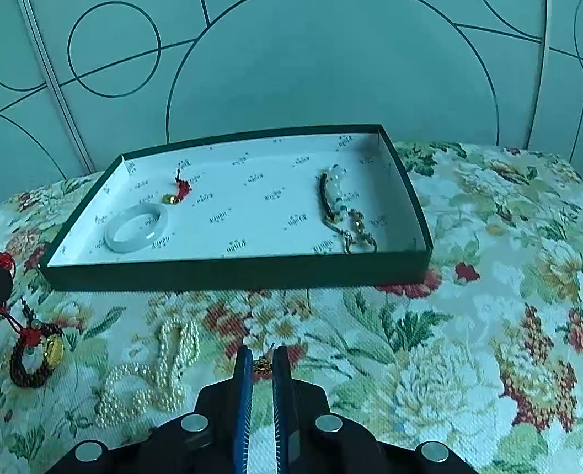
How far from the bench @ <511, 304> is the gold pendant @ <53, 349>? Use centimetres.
about 36.4 centimetres
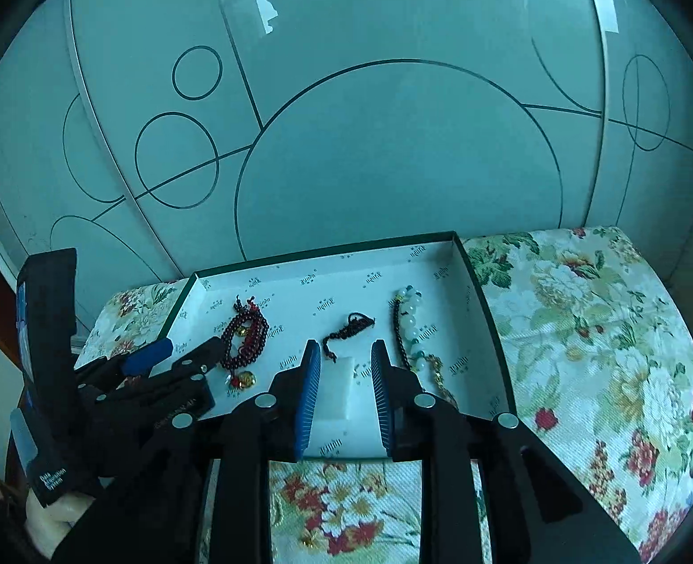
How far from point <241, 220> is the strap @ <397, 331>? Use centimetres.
about 26.9 centimetres
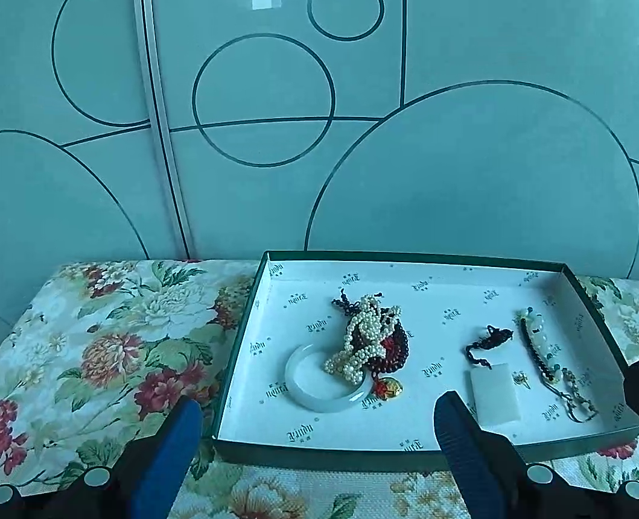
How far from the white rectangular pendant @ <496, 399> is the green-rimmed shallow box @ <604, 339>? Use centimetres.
about 13.8 centimetres
